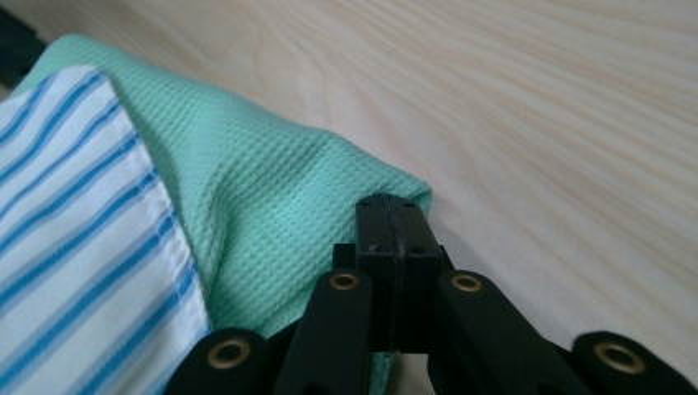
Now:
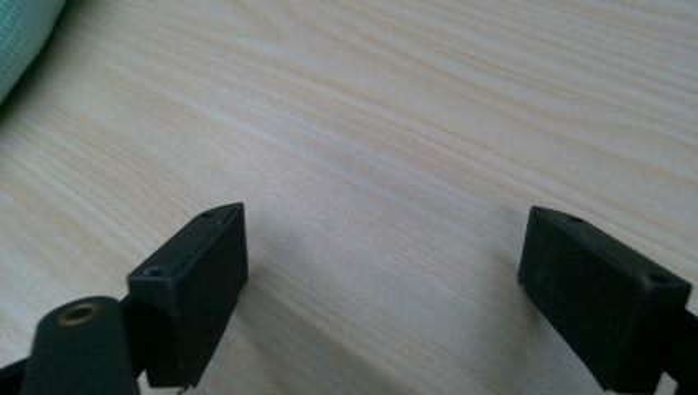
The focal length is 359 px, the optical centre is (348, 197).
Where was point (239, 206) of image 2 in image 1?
on the gripper
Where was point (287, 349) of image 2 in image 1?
out of view
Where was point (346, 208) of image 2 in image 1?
out of view
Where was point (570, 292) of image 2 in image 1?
on the gripper
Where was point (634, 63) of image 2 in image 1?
out of view
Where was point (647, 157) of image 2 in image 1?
out of view
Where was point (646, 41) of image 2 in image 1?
out of view
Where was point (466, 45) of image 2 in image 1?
out of view
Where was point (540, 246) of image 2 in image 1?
on the gripper
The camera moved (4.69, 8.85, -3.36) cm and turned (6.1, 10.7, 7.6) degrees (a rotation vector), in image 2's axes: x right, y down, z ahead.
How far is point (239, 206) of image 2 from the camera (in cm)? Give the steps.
In image 1: it moves with the camera, so can't triangulate
Depth ≈ 8.5 cm
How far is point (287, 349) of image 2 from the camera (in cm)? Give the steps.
In image 1: out of view, so can't triangulate
Depth ≈ 9.3 cm
